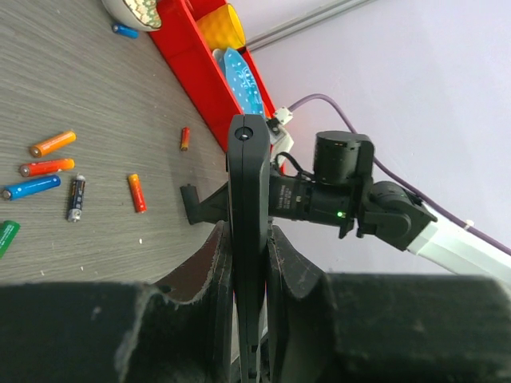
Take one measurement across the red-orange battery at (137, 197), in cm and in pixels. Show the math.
Real size ~ 4.2 cm
Edges: (132, 175), (141, 212)
Size in the image = sqrt((141 - 132)**2 + (212 - 175)**2) = 38 px
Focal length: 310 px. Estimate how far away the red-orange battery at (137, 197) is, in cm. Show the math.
Distance = focal length * real size / size in the image = 310 * 4.2 / 38 = 34.3 cm
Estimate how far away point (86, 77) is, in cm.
33.0
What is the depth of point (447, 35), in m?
0.766
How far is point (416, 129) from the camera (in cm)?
77.7
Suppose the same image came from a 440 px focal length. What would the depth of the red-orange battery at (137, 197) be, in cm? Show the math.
Distance = focal length * real size / size in the image = 440 * 4.2 / 38 = 48.6 cm
